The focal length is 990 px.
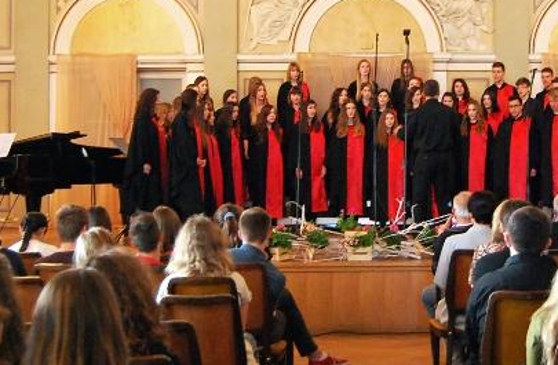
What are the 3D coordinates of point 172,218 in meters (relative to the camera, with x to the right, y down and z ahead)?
(-0.62, 0.21, 5.90)

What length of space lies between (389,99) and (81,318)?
9.96 metres

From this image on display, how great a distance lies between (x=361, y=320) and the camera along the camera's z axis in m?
7.80

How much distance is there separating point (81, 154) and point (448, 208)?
4056 mm

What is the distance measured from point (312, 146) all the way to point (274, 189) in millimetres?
683

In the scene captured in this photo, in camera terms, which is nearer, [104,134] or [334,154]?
[334,154]

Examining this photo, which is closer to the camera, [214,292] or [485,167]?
[214,292]

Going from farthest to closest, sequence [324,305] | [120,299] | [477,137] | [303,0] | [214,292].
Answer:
[303,0], [477,137], [324,305], [214,292], [120,299]

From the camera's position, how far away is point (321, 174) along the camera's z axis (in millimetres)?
12099

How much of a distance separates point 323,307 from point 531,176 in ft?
13.1

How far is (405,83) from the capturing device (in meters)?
12.1

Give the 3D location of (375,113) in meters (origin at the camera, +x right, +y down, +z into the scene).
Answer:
(1.11, -0.79, 11.34)

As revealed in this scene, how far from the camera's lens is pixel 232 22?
13834 mm

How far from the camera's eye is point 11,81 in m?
14.1

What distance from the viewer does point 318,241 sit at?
27.6ft

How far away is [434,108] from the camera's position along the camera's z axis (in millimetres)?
11007

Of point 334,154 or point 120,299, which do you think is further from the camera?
point 334,154

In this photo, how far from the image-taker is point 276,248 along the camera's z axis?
8.17m

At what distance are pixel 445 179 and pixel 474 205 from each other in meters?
5.12

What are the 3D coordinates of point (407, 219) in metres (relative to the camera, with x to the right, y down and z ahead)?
(1.50, 0.44, 11.58)

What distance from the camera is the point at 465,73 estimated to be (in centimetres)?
1366

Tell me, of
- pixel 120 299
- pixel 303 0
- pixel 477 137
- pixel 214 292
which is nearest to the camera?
pixel 120 299

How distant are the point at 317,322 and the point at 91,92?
24.6 feet
